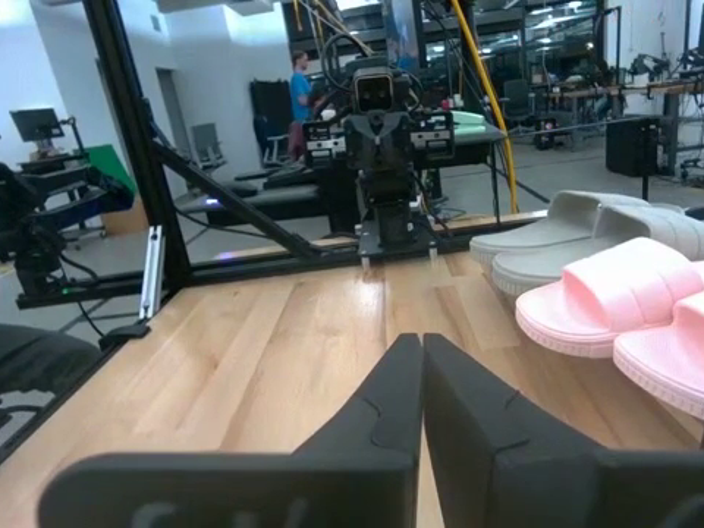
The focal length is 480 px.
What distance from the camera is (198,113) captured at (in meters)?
4.977

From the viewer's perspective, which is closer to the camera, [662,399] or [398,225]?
[662,399]

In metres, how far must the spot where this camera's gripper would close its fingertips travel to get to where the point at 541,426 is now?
0.046

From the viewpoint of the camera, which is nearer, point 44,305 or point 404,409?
point 404,409

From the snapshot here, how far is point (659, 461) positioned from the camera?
0.034 meters

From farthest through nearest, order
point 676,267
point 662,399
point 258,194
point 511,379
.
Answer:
1. point 258,194
2. point 511,379
3. point 676,267
4. point 662,399

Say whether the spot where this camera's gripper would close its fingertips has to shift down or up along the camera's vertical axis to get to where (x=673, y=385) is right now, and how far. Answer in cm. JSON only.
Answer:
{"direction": "down", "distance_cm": 5.0}

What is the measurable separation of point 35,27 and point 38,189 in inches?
175.04

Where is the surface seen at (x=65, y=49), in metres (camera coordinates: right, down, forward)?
(-2.544, -1.915, 4.367)

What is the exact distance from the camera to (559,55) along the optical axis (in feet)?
14.431

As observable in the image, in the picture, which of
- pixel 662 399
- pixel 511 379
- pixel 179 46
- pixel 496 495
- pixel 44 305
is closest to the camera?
pixel 496 495

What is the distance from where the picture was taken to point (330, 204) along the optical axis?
107.8cm

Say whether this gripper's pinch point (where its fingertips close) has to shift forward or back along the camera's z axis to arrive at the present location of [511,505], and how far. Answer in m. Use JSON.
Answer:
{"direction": "back", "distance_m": 0.051}

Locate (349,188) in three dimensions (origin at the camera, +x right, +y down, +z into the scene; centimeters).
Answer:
(-0.3, -16.7, 105.8)

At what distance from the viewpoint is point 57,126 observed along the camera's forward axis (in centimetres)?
418.5

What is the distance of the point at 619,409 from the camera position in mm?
341

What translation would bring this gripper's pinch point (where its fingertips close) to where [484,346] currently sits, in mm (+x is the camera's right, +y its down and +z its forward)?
(115, 63, 355)

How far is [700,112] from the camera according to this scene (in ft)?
11.959

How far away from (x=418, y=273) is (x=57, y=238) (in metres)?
0.591

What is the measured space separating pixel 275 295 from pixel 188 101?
4846mm

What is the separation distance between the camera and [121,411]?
460 mm

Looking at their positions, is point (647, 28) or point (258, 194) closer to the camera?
point (258, 194)

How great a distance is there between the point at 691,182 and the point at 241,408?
166.75 inches

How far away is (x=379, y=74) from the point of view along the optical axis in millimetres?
572

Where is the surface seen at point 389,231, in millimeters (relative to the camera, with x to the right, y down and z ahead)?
(61, -52, 750)

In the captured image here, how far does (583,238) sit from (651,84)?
4.308 metres

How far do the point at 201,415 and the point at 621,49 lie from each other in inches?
197.97
